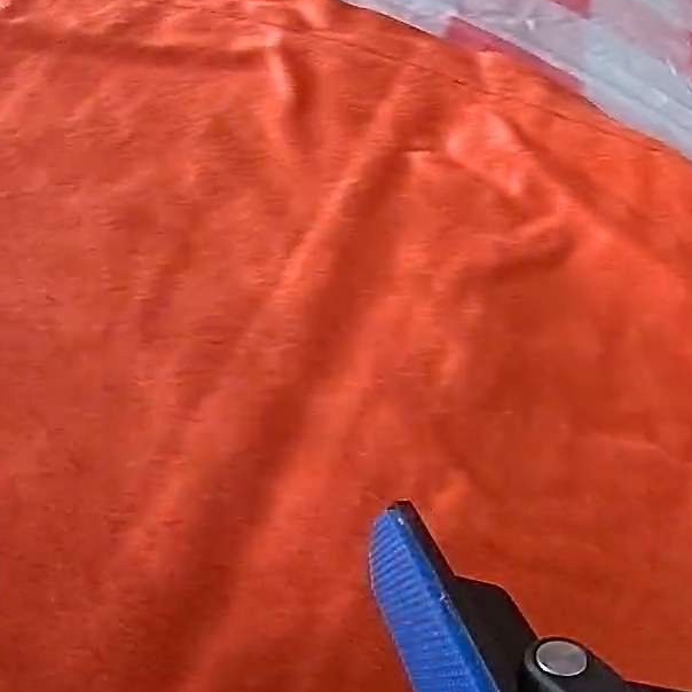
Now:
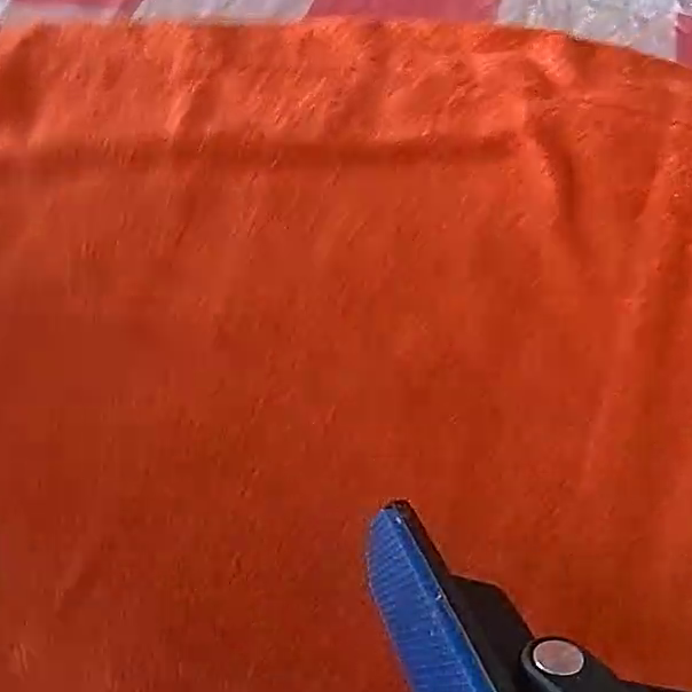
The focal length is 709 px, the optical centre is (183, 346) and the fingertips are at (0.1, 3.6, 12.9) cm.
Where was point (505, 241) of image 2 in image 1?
[239, 124]
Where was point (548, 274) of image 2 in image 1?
[269, 151]
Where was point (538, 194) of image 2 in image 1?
[274, 94]
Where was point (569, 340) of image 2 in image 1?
[279, 203]
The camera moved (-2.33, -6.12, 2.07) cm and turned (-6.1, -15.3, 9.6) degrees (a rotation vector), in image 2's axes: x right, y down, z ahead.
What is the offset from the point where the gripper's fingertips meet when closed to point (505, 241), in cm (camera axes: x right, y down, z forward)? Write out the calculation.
In image 1: (239, 124)
Lens distortion: large, but it has little effect on this depth
Without the rotation = (239, 124) rotated by (6.1, 15.3, -9.6) degrees = (395, 0)
Parallax in y = 0 − 241 = -241 px
Pixels from centre = 0 − 346 = -346 px
Depth = (focal length × move down − pixels from centre × move ahead) ÷ parallax = (709 × (-6.12) − (-346) × 2.07) ÷ (-241) = (-4339.08 − (-716.22)) ÷ (-241) = -3622.86 ÷ (-241) = 15.0 cm
Right of the camera ≈ 7.4 cm
Down from the camera ≈ -2.4 cm
From the fingertips = (right, down, depth) − fingertips = (7.4, -2.4, 15.0) − (0.1, 3.6, 12.9) = (7.3, -6.0, 2.1) cm
Is that point where the fingertips would close? no
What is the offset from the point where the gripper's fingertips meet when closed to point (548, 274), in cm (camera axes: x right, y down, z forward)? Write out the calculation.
In image 1: (269, 151)
Lens distortion: large, but it has little effect on this depth
Without the rotation = (269, 151) rotated by (6.1, 15.3, -9.6) degrees = (434, 21)
Parallax in y = 21 − 274 = -253 px
Pixels from centre = 21 − 346 = -325 px
Depth = (focal length × move down − pixels from centre × move ahead) ÷ parallax = (709 × (-6.12) − (-325) × 2.07) ÷ (-253) = (-4339.08 − (-672.75)) ÷ (-253) = -3666.33 ÷ (-253) = 14.5 cm
Right of the camera ≈ 8.3 cm
Down from the camera ≈ -1.6 cm
From the fingertips = (right, down, depth) − fingertips = (8.3, -1.6, 14.5) − (0.1, 3.6, 12.9) = (8.2, -5.2, 1.6) cm
Is that point where the fingertips would close? no
